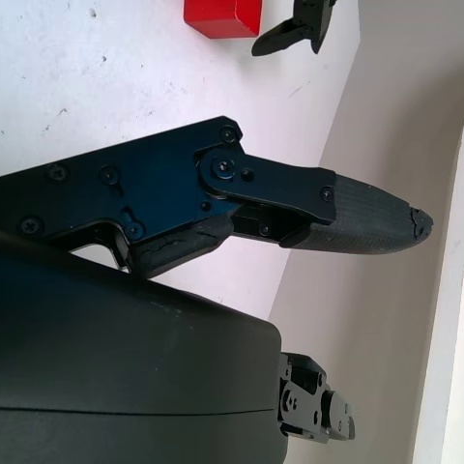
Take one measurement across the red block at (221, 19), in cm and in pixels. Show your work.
Real size ≈ 6.6 cm
Edge pixels: (185, 19), (259, 19)
Size in pixels = 259 − 185 = 74 px
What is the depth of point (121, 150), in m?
0.08
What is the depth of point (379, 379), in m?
0.71
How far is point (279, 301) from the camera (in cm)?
74.8
